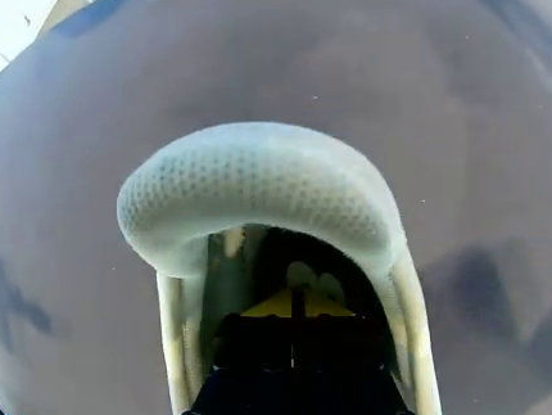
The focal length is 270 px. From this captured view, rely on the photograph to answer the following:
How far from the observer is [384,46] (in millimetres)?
155

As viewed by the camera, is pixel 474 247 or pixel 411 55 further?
pixel 411 55

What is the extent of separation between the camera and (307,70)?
158 mm

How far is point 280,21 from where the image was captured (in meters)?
0.167

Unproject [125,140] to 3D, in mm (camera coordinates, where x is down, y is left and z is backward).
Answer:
(-45, 108, -168)

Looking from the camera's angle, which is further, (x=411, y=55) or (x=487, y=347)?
(x=411, y=55)

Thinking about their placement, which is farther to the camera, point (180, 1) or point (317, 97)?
point (180, 1)

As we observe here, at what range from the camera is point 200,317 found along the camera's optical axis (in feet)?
0.241

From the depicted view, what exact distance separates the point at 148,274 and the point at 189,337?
9.9 cm

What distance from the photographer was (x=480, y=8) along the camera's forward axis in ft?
0.493

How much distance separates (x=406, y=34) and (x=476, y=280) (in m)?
0.179

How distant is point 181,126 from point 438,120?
0.166m

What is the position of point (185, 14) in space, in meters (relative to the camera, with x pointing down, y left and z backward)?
(-0.162, 0.083, -0.181)

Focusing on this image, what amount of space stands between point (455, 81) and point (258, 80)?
0.454ft

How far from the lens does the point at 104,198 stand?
0.537ft

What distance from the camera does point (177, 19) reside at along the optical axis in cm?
18.1

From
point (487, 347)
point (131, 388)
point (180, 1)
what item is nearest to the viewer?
point (487, 347)

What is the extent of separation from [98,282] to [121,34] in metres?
0.218

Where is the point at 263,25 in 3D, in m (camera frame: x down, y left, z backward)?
(-0.134, 0.012, -0.168)

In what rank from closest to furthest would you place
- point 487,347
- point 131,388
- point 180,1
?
point 487,347, point 131,388, point 180,1

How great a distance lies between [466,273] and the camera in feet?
0.423

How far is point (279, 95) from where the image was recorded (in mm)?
158

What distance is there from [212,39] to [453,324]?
0.834ft
